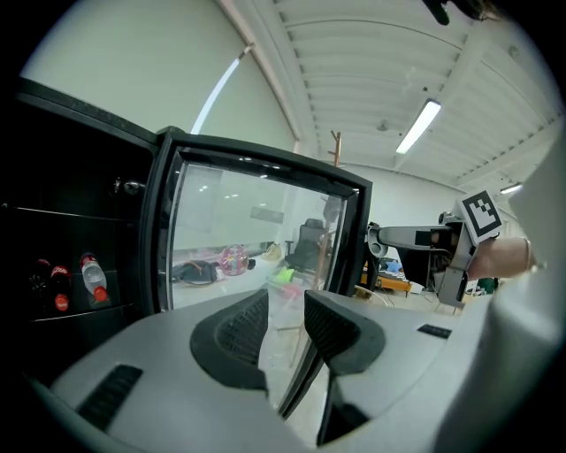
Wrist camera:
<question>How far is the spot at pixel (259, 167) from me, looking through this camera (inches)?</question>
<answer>7.6</answer>
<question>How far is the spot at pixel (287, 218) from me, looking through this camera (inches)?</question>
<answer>8.4</answer>
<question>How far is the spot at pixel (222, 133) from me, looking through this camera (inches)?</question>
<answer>34.9</answer>
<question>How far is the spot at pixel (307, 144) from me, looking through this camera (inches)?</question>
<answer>94.7</answer>
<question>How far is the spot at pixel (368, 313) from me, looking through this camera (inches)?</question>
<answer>2.4</answer>
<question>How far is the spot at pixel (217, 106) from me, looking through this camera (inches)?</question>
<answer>29.5</answer>
